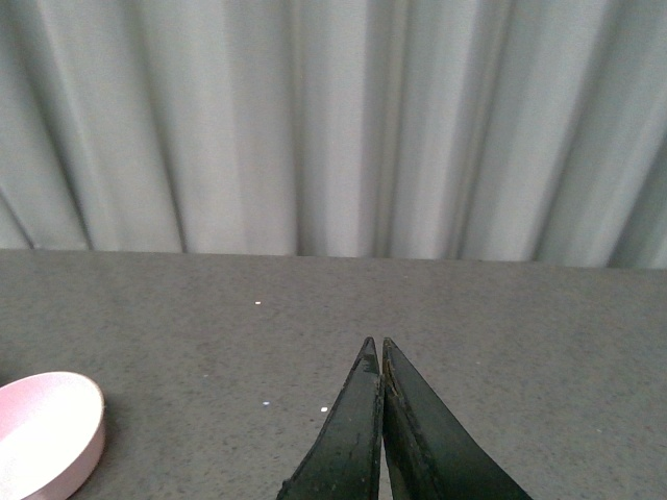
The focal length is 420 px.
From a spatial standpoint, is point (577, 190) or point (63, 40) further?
point (577, 190)

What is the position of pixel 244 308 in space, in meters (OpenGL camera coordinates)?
(-0.114, -0.068, -0.527)

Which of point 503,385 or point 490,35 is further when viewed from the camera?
point 490,35

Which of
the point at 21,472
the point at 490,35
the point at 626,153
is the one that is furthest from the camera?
the point at 626,153

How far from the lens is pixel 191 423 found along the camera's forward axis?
388mm

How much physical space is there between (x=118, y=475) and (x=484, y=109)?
58.0 cm

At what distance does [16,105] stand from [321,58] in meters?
0.378

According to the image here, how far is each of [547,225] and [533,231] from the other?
0.045m

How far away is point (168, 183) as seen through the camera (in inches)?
22.57

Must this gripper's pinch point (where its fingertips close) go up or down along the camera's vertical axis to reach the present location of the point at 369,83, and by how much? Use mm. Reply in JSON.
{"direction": "up", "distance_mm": 232}

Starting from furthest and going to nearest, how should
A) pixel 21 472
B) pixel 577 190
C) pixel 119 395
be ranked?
1. pixel 577 190
2. pixel 119 395
3. pixel 21 472

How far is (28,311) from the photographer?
1.701 ft

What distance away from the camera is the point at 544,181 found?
575 millimetres

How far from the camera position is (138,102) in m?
0.501

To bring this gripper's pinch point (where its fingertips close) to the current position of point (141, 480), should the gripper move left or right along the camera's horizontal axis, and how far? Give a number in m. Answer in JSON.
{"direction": "left", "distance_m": 0.169}

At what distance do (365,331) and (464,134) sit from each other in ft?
0.951

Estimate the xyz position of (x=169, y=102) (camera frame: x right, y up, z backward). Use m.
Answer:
(-0.206, 0.191, -0.517)

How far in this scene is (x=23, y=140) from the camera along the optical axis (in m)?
0.523

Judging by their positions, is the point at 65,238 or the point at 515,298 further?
the point at 65,238

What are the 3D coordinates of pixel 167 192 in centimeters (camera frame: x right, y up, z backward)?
(-23.2, 8.8, -57.7)

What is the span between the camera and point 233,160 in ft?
1.806

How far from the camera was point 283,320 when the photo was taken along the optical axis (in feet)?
1.672

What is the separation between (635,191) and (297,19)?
0.507 m

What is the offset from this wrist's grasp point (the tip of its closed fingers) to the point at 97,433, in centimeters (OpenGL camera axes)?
(-20.0, -12.3, -23.4)

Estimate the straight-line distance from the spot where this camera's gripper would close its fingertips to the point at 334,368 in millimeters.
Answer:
361

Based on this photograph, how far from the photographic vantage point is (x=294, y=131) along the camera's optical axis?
552 millimetres

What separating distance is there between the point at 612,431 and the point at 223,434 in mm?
365
